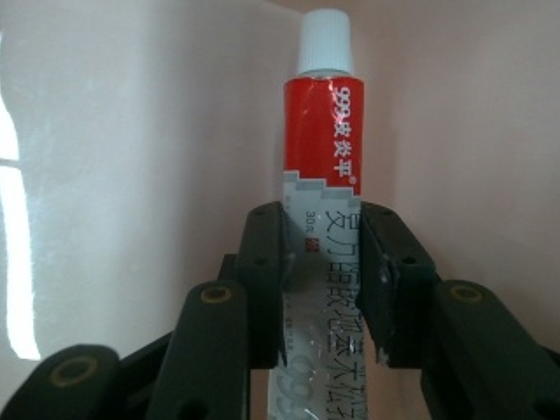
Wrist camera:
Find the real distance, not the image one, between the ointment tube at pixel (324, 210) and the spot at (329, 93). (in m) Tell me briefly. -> distance from the ointment tube at pixel (324, 210) to the spot at (329, 93) is roughly 0.028 m
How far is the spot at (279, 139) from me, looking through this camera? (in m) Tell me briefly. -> The depth of the spot at (279, 139) is 0.149 m.
